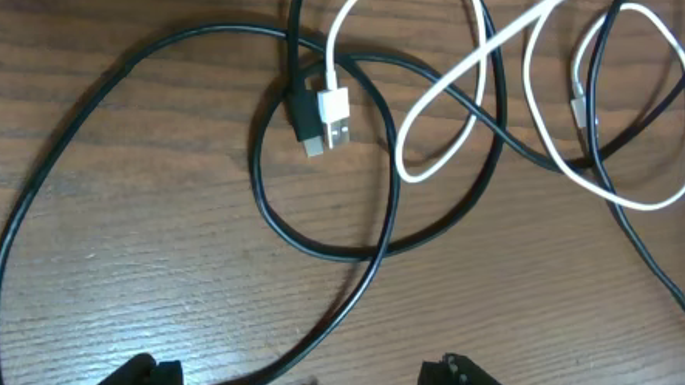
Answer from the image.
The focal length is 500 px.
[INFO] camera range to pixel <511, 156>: 28cm
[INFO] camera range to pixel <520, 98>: 28cm
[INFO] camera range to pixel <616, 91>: 31cm
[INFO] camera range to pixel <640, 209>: 33cm
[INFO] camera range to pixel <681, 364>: 35cm
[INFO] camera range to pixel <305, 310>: 23cm
